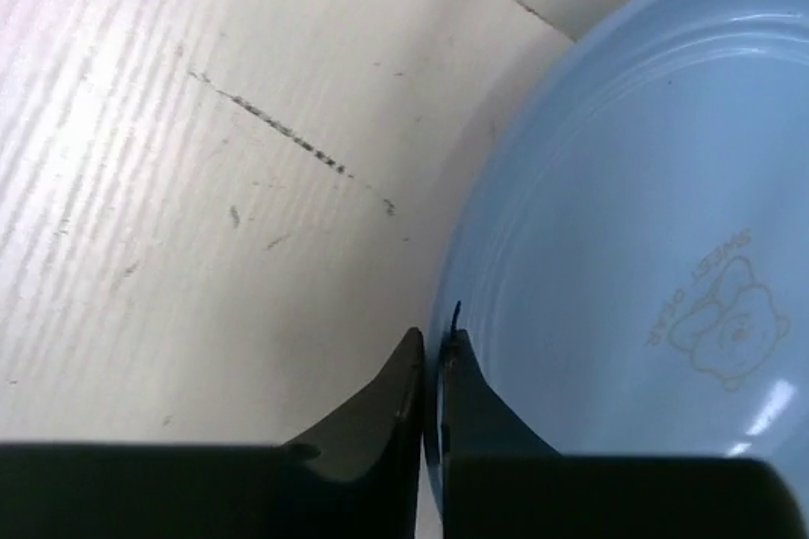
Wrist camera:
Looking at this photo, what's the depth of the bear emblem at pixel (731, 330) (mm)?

Approx. 179 mm.

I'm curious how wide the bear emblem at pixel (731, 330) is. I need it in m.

Approx. 0.033 m.

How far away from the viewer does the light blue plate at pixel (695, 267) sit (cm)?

Approx. 16.9 cm.

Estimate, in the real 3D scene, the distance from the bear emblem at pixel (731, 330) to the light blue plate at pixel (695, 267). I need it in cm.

Approx. 2.6 cm.

